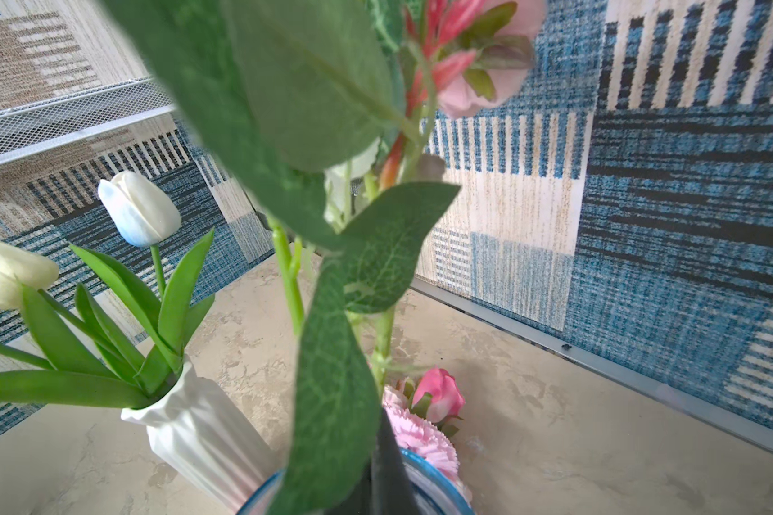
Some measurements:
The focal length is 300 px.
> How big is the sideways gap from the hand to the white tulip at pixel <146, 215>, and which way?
left: 13.9 cm
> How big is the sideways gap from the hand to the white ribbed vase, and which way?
left: 13.5 cm
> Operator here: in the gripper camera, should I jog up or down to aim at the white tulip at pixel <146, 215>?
up
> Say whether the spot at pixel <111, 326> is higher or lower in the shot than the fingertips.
higher
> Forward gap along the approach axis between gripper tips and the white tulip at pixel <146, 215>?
approximately 11.3 cm
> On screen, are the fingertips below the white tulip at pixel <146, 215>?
yes
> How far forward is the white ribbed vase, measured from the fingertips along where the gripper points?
approximately 9.3 cm
